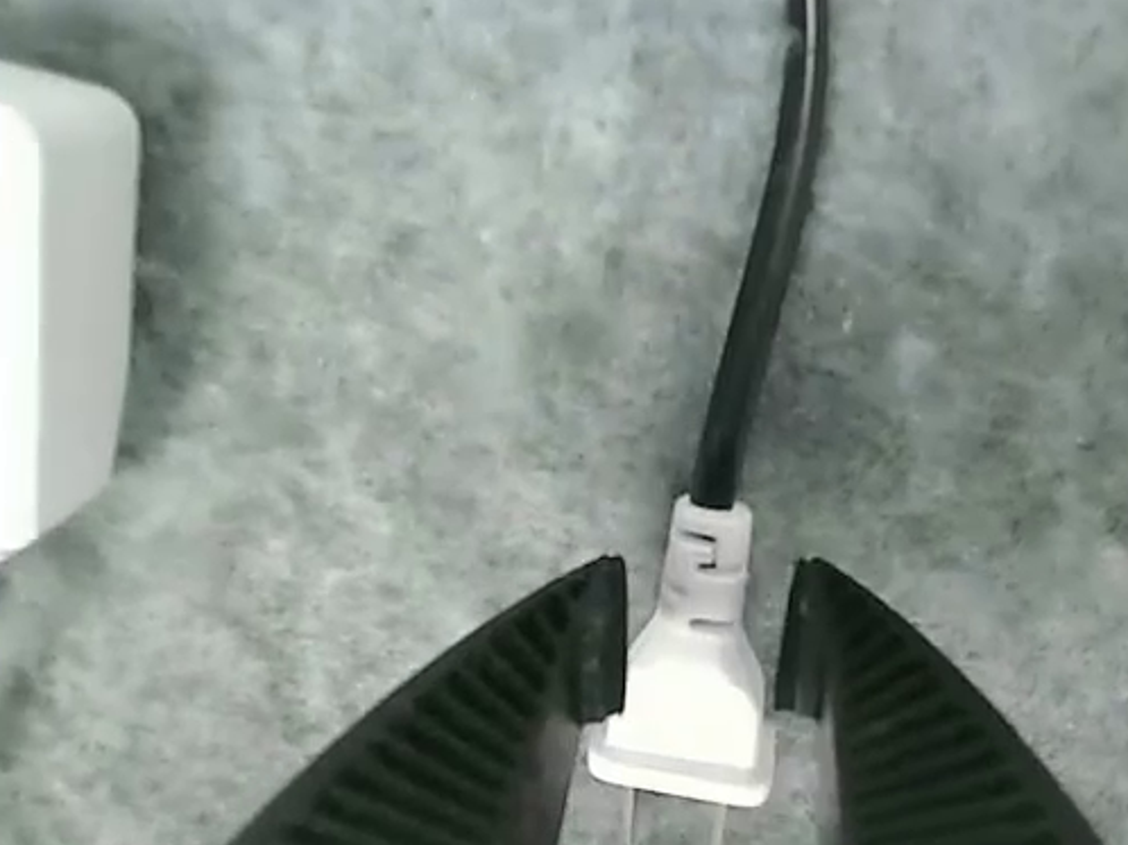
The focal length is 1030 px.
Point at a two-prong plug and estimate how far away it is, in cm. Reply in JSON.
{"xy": [685, 680], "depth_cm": 12.4}
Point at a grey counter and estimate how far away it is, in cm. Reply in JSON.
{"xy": [1099, 225], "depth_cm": 12.3}
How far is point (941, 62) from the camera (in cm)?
11.8
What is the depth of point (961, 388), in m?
0.13
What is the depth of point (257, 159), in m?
0.12
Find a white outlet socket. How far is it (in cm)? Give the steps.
Location: (37, 316)
Opposite edges: (53, 73), (53, 526)
Size in the image = 526 - 73 = 453 px
Real size ~ 5.1 cm
Distance = focal length * real size / size in the image = 1030 * 5.1 / 453 = 11.6 cm
